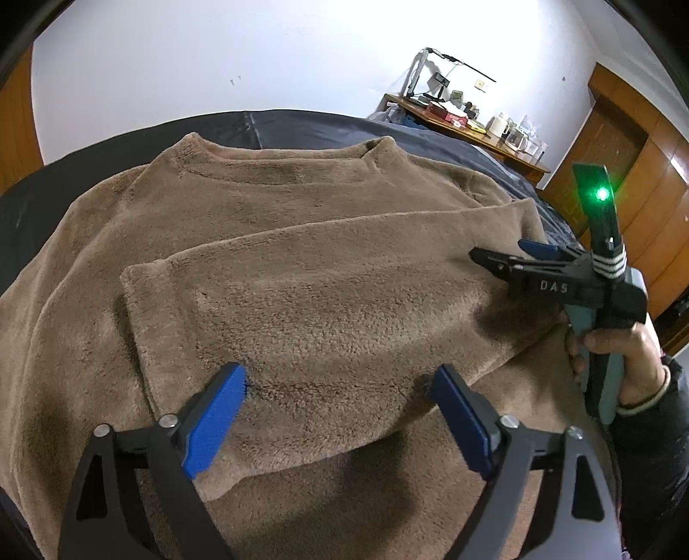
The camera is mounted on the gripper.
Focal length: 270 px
Q: camera distance: the point at (356, 244) less than the point at (349, 331)? (yes/no)
A: no
Q: depth check: the point at (367, 108) vs the point at (486, 127), which is farther
A: the point at (486, 127)
Q: the camera and the point at (219, 336) more than 8 inches apart? (yes/no)
A: no
Q: How much distance lies between the point at (367, 108) and the point at (219, 336), point to point? No need to be exact. Say it as you would aloud.
A: seventy-one inches
Q: Find the distance between the point at (332, 465) and the camera. No need to be exact. Say it as you would aloud.
A: four inches
Q: Can you tell how far the point at (118, 219) is from the camera? No need to be exact. Say it as you would aloud.
A: five inches
